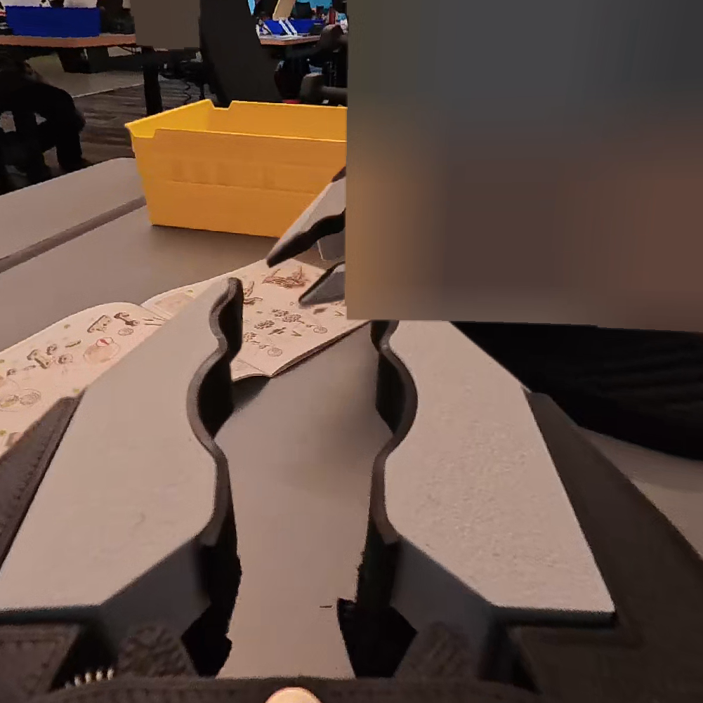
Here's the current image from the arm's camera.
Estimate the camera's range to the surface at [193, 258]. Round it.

Approximately 51 centimetres

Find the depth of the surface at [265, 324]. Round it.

Approximately 40 centimetres

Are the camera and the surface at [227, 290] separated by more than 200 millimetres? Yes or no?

No

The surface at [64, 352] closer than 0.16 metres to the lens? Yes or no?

No

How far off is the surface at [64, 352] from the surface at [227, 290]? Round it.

Approximately 27 centimetres

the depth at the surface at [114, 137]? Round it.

Approximately 434 centimetres

